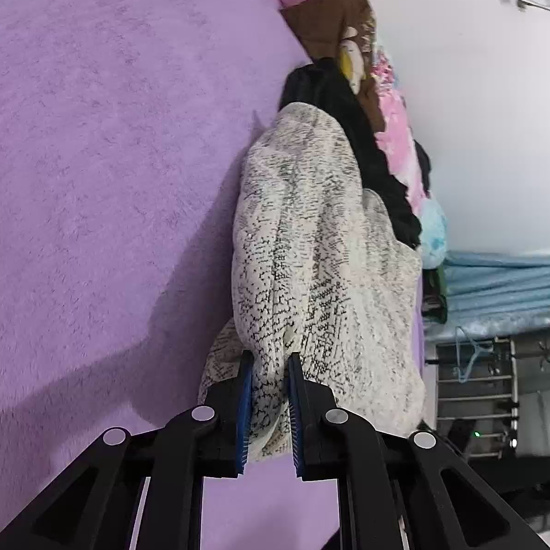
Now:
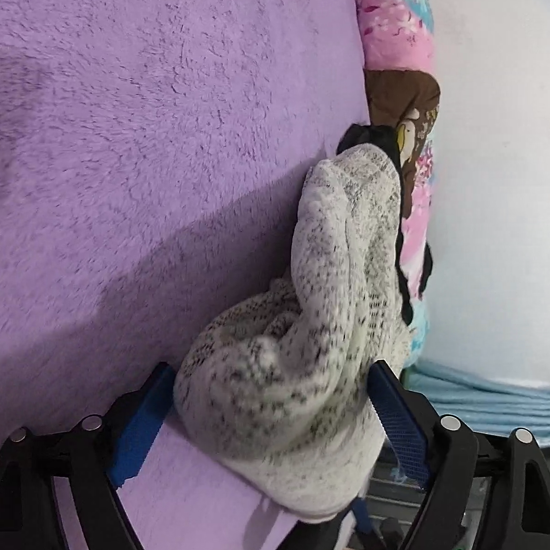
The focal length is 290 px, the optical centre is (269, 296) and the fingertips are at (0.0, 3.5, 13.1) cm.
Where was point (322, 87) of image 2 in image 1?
[236, 71]
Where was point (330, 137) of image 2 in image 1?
[265, 112]
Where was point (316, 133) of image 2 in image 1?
[246, 126]
